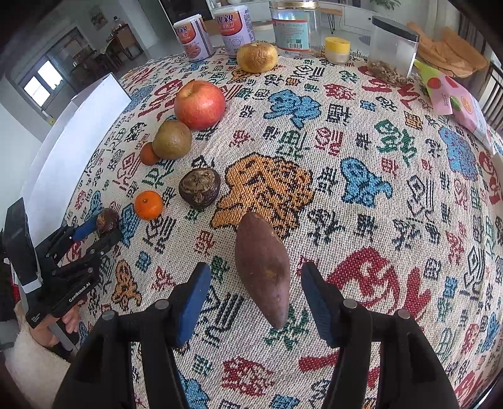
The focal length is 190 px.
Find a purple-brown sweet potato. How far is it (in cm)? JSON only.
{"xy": [262, 267], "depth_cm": 14.0}
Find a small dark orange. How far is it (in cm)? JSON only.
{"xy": [148, 154], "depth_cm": 23.0}
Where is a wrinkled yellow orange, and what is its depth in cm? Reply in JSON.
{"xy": [257, 57], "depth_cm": 24.7}
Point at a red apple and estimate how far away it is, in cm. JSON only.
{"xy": [200, 104], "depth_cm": 21.5}
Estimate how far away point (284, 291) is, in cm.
13.8
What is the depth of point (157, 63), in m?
0.446
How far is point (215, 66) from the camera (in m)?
0.327
